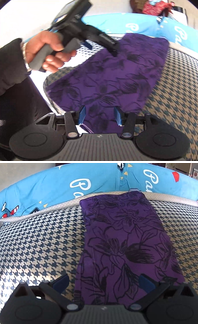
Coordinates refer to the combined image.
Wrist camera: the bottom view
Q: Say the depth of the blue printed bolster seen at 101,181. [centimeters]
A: Around 37.8 centimeters.
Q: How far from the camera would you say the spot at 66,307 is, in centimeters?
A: Around 5.9 centimeters.
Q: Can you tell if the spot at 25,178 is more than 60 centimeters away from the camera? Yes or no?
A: No.
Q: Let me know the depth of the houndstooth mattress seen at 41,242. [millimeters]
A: Around 283 millimeters.
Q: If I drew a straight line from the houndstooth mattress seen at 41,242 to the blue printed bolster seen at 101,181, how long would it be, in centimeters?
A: Around 31.9 centimeters.
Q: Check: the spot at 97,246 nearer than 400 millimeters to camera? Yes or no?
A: Yes.
